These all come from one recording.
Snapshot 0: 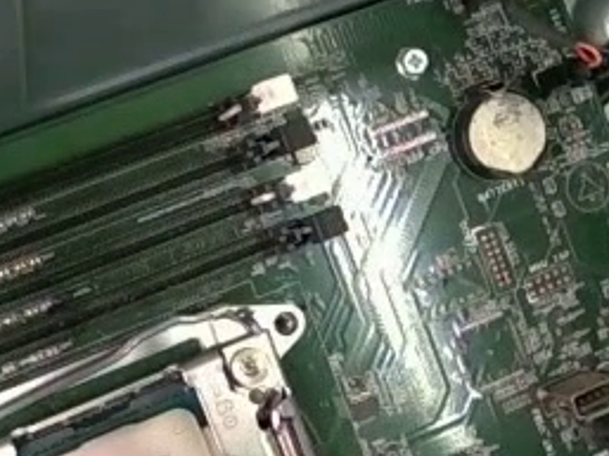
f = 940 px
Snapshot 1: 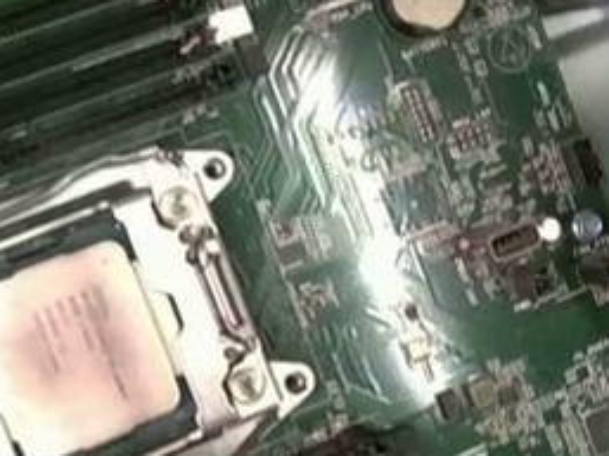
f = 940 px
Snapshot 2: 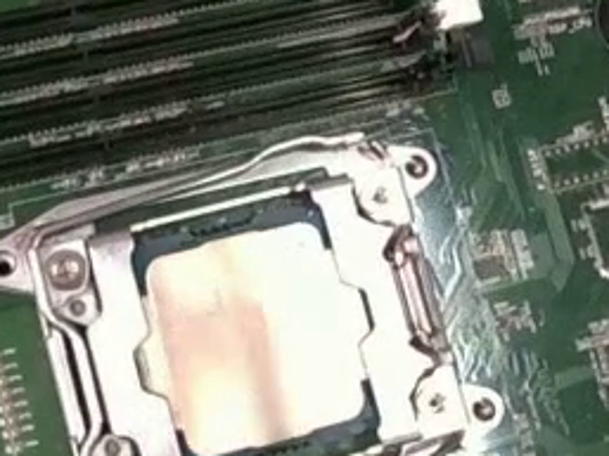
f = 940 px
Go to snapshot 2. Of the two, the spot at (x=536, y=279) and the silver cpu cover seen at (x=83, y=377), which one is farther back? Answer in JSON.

{"answer": "spot at (x=536, y=279)"}

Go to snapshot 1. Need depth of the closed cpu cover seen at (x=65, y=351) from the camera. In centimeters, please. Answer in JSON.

{"answer_cm": 20.9}

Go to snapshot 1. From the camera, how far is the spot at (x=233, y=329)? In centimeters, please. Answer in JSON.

{"answer_cm": 22.3}

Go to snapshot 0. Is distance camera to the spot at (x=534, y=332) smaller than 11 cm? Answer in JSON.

{"answer": false}

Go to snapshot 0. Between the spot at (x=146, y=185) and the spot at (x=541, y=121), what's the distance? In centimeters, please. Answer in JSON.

{"answer_cm": 9.6}

